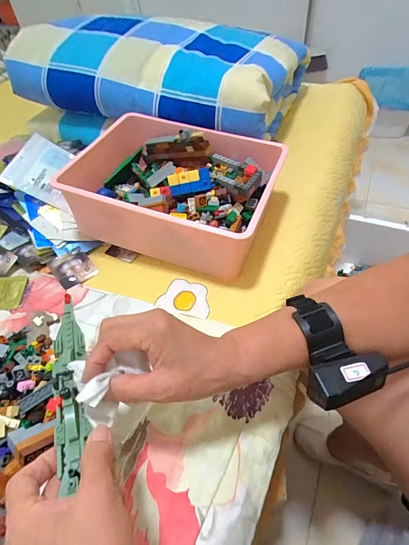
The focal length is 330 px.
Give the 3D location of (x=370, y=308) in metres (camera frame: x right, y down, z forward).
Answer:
(0.153, 0.033, 0.304)

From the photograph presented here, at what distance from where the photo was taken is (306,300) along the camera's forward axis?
330 mm

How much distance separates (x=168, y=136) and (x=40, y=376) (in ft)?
1.396

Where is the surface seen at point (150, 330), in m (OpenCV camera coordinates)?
(-0.044, 0.047, 0.268)

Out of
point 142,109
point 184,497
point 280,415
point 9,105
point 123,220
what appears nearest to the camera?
point 184,497

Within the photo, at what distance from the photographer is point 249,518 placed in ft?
1.036

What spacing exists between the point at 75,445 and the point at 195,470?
131mm

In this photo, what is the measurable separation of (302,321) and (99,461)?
7.94 inches

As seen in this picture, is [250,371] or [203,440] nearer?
[250,371]

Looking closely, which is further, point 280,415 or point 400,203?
point 400,203

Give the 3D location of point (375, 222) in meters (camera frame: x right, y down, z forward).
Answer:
(0.481, -0.140, 0.923)

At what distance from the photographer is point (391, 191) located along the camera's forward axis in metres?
1.329

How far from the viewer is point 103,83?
24.14 inches

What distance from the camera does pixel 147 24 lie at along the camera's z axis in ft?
2.111

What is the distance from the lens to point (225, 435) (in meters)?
0.350

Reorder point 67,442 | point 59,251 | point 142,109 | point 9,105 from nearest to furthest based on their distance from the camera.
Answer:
point 67,442 → point 59,251 → point 142,109 → point 9,105

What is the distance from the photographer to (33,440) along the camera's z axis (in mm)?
338

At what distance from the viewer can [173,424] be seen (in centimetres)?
35.4

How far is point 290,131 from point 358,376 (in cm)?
66.5

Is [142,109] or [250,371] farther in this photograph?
[142,109]

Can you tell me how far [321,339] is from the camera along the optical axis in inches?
11.90

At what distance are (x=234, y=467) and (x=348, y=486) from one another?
52.5cm

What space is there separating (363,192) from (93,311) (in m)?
1.178
